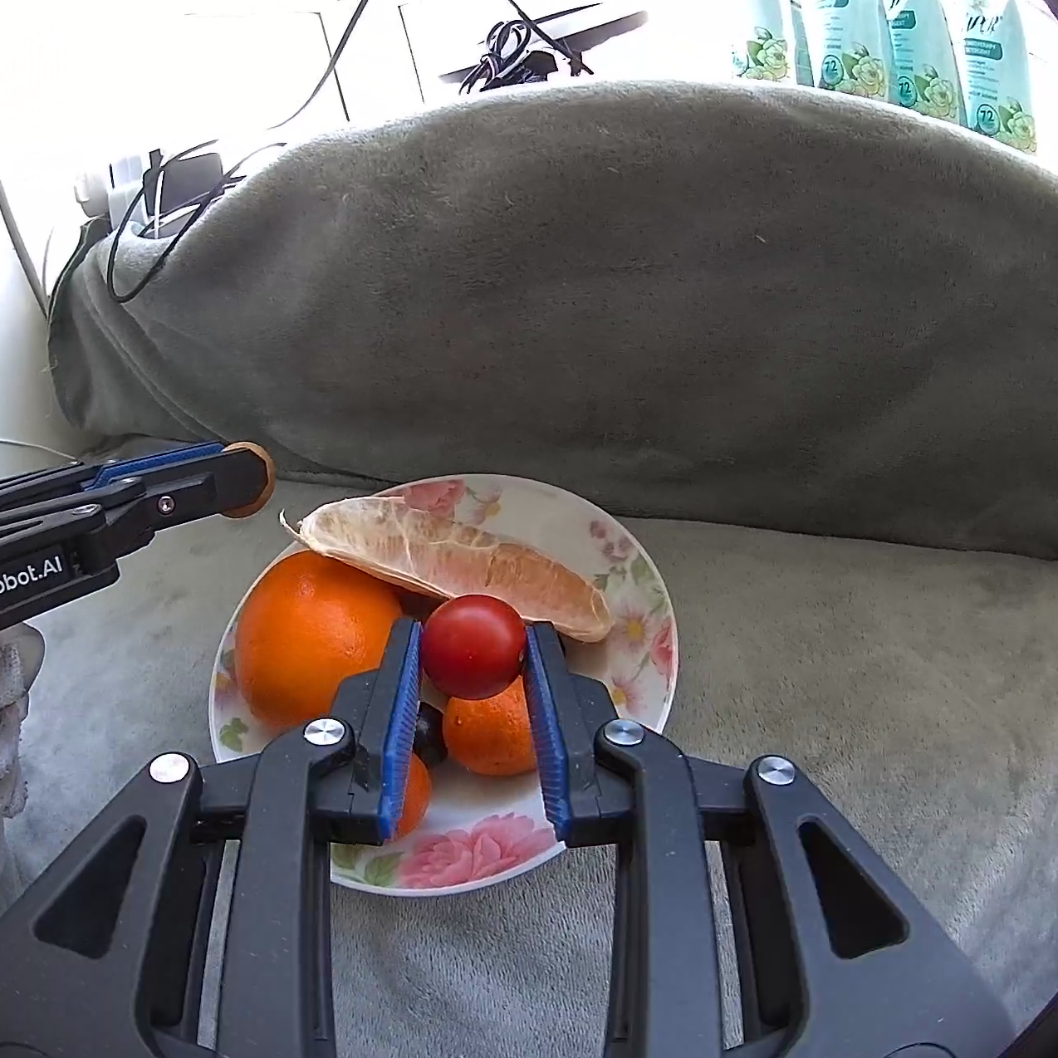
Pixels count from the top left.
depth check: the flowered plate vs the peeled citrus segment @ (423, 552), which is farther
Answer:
The peeled citrus segment
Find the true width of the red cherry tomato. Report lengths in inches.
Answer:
0.9 in
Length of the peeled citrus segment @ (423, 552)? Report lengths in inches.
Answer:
4.2 in
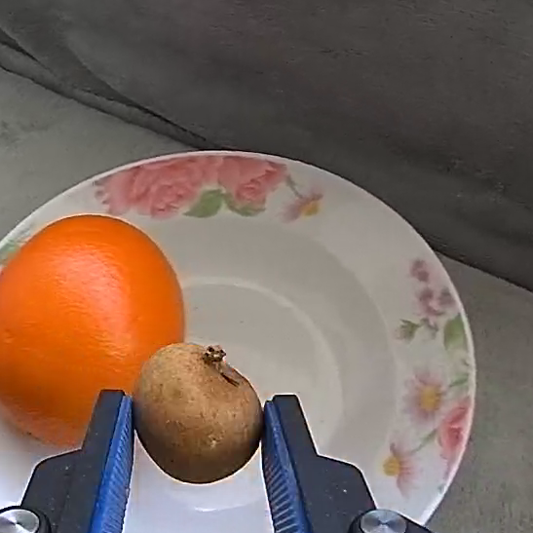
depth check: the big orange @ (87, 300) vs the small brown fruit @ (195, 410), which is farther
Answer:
The big orange
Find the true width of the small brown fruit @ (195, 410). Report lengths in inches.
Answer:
0.9 in
